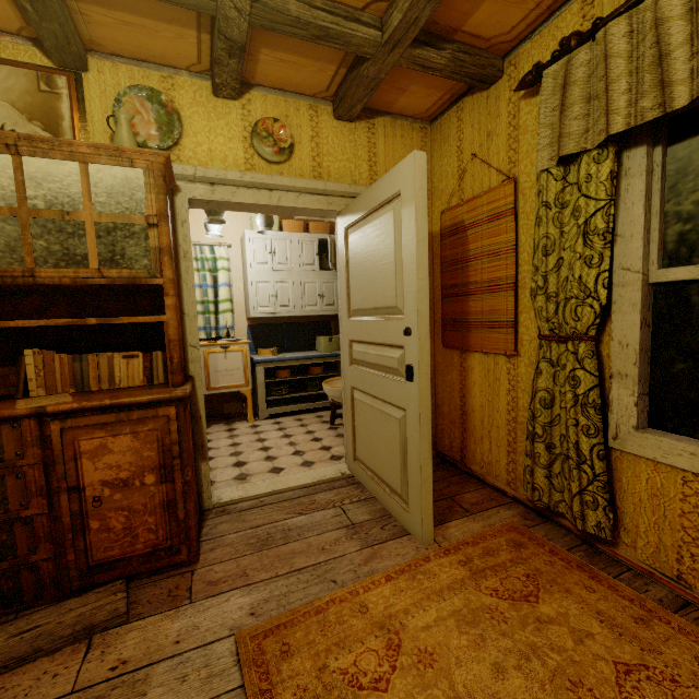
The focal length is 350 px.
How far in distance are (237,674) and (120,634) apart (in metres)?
0.59

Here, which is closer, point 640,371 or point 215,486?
point 640,371

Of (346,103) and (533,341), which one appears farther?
(346,103)

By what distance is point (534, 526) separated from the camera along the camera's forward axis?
2115 mm

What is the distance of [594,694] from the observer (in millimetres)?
1175

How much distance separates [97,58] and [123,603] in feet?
9.72

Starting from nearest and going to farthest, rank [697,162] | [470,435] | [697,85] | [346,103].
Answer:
[697,85] < [697,162] < [346,103] < [470,435]

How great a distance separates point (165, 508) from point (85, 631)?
53cm

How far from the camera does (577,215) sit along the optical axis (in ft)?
5.75

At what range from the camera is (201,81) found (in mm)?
2287

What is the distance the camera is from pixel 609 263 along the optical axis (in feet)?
5.73

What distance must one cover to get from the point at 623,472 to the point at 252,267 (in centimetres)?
419

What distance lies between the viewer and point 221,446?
146 inches

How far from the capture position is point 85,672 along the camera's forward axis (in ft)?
4.38

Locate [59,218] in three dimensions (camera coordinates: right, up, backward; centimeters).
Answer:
(-140, 63, -169)

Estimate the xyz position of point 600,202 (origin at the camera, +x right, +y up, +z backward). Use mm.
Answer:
(1195, 700, -1666)

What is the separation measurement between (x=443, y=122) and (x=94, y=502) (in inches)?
136

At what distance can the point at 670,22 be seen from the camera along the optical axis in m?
1.33

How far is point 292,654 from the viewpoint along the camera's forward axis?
1.35 metres

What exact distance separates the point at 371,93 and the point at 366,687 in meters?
3.12

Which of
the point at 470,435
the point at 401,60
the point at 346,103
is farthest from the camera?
the point at 470,435

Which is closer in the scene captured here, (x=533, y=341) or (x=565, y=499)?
(x=565, y=499)

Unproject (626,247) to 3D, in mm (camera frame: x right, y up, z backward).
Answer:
(1314, 485, -1658)
